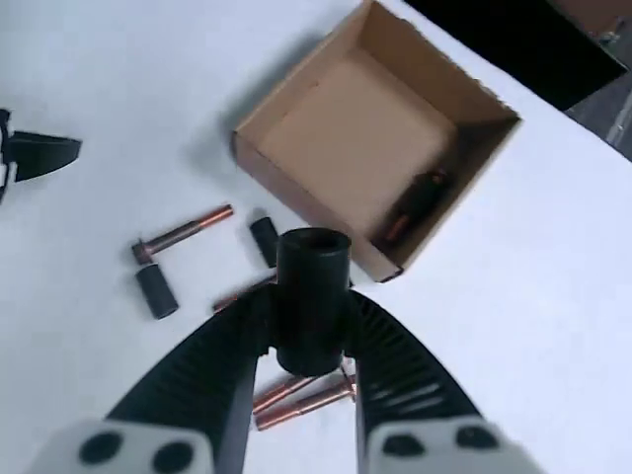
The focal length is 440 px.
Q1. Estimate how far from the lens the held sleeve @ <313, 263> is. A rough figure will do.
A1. 0.12 meters.

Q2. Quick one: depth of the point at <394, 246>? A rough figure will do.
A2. 0.33 meters.

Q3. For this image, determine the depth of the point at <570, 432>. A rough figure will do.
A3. 0.32 meters.

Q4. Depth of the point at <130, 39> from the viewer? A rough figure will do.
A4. 0.33 meters.

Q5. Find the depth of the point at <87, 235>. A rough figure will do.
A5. 0.30 meters.

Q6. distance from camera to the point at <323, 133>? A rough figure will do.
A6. 0.35 meters.

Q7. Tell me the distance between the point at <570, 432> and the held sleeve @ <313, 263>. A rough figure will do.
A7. 0.30 meters.

